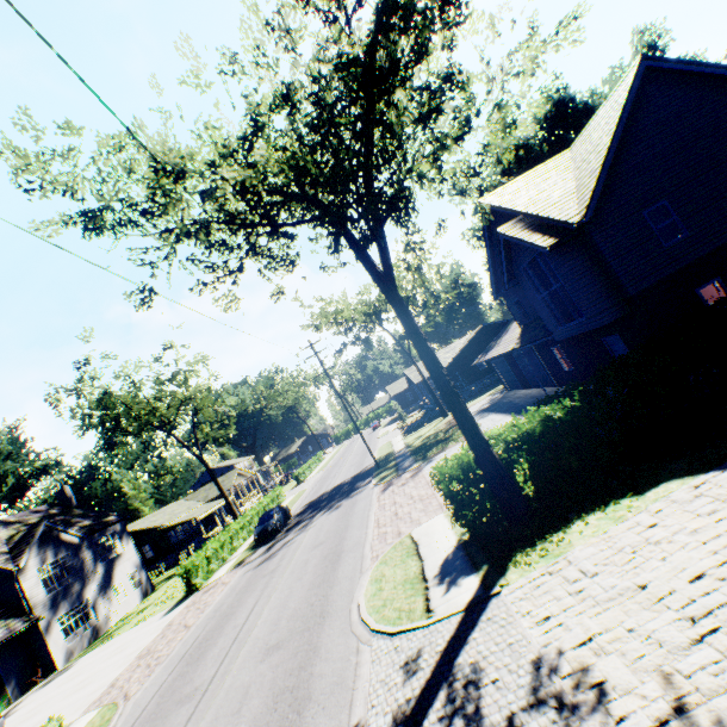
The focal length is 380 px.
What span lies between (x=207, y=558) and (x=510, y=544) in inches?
936

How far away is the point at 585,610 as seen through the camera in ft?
20.8

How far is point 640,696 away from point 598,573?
2508 mm

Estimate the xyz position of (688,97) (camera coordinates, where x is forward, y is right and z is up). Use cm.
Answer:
(1502, 1274, 1042)

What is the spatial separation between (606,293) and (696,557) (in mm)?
11318

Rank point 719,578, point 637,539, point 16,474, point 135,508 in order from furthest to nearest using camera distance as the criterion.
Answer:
point 135,508 → point 16,474 → point 637,539 → point 719,578

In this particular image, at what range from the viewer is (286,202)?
15.6 meters

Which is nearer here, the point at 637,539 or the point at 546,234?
the point at 637,539

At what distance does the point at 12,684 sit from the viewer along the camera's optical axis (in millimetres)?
22184

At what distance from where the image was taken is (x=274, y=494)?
4374 centimetres

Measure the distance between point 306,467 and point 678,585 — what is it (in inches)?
2276

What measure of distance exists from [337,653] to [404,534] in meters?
5.26

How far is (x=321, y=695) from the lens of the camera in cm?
788

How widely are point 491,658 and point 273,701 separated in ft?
17.8

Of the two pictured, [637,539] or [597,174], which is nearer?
[637,539]

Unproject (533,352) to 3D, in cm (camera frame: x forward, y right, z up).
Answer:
(2475, 1104, 70)

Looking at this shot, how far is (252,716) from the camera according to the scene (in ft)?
27.7

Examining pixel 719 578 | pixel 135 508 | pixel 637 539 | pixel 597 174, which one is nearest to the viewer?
pixel 719 578

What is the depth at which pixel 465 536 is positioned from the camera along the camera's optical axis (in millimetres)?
11131

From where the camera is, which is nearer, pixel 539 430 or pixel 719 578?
pixel 719 578

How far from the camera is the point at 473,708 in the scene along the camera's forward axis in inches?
223

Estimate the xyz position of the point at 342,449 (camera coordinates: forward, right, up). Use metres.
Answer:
(76.25, -4.12, -17.41)

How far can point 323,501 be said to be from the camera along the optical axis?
100 feet
